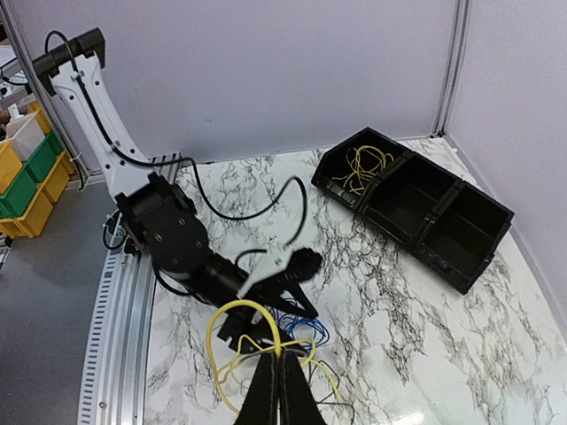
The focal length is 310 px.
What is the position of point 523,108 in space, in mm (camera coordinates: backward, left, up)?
(-442, -486, 200)

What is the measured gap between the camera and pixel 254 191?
0.652 metres

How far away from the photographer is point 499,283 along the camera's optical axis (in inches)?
17.15

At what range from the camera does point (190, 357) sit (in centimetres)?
41.8

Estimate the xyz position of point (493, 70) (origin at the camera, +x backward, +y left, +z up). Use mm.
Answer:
(-505, -476, 307)

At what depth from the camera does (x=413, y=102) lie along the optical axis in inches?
28.60

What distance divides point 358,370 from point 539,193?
0.469m

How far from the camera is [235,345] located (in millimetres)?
324

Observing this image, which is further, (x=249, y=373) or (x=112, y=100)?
(x=112, y=100)

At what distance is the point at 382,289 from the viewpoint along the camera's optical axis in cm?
46.7

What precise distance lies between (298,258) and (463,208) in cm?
42.2

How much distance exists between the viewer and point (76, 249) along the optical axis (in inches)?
23.17

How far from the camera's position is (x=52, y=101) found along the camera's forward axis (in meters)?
0.591

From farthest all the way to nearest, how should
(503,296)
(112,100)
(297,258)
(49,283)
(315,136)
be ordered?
(315,136) → (112,100) → (49,283) → (503,296) → (297,258)

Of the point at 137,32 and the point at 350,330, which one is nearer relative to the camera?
the point at 350,330

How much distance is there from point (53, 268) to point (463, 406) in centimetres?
82.1

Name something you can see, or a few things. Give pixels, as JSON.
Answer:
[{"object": "yellow cable", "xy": [237, 303]}]

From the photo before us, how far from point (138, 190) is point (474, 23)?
0.769 metres
